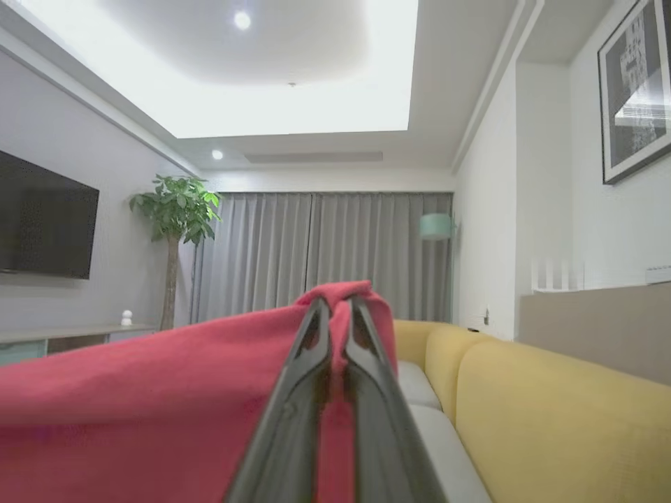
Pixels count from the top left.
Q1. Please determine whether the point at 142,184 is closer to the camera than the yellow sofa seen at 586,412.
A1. No.

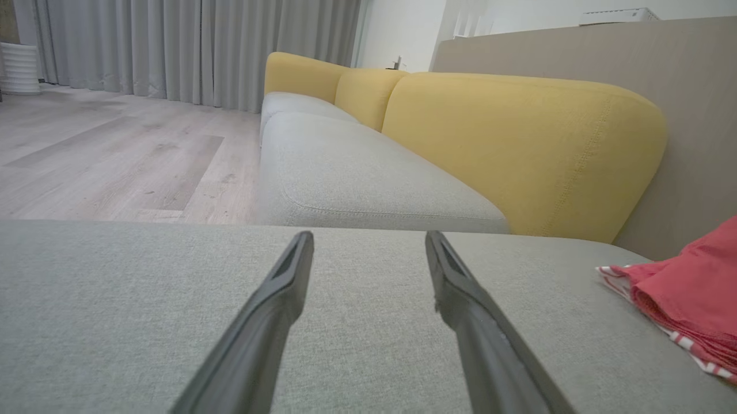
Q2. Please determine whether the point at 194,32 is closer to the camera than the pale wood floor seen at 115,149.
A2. No.

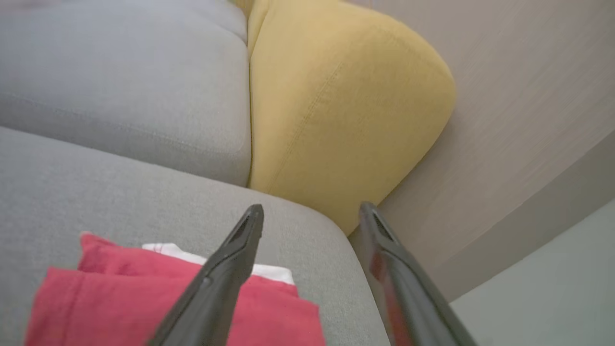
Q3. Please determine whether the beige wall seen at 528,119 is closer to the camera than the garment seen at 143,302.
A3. No.

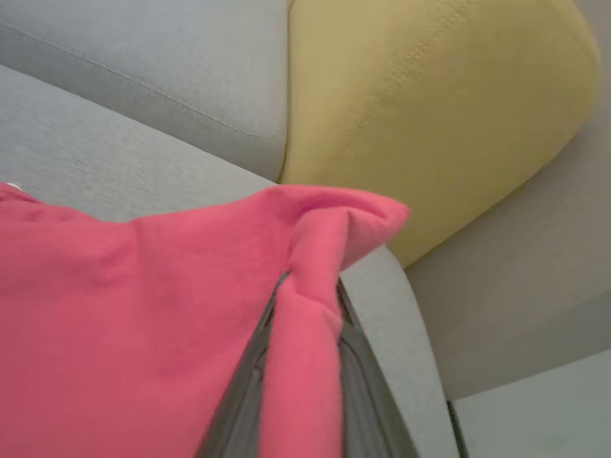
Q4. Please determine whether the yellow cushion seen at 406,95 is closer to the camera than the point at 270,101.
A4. Yes.

